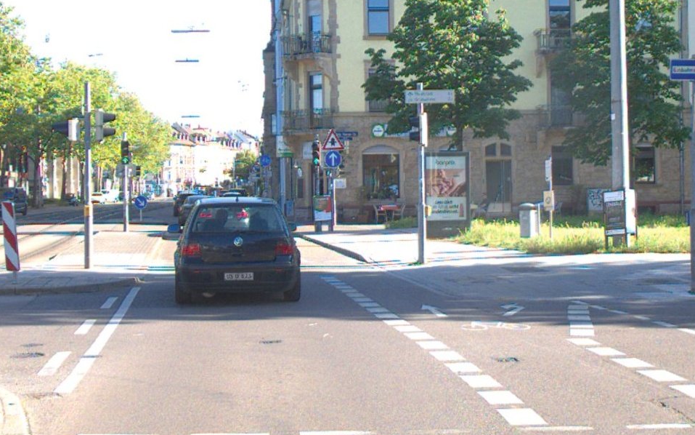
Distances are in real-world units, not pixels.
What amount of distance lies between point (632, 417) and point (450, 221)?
83.2ft

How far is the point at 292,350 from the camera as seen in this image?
11397 mm

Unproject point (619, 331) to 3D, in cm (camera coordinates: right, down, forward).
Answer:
(286, 114, 1234)

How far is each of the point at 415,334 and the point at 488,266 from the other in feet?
33.6

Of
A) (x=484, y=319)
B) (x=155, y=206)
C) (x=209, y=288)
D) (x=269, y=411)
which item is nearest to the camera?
(x=269, y=411)

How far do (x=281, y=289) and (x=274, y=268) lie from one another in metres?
0.27

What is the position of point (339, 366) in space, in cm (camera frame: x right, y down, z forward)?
(-7, 123, 1021)

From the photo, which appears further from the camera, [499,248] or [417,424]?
[499,248]

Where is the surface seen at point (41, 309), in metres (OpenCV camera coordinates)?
(-4.06, 1.16, 15.66)

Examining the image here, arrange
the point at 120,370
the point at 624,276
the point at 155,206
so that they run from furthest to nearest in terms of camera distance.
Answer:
the point at 155,206, the point at 624,276, the point at 120,370

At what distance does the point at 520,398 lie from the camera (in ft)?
28.1

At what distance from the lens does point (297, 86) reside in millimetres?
58545

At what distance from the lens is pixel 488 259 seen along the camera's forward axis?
2441 cm

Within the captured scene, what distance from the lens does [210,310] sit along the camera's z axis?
15594mm

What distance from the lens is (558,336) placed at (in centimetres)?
1194

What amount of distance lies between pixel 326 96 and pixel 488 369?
47918mm

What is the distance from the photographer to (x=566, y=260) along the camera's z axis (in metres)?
23.2

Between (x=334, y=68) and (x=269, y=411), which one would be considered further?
(x=334, y=68)

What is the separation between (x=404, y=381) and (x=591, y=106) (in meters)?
38.6

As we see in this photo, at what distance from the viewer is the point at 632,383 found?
9053mm

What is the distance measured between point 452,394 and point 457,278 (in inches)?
455

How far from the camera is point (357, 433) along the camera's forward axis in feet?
24.5

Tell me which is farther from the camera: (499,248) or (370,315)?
(499,248)
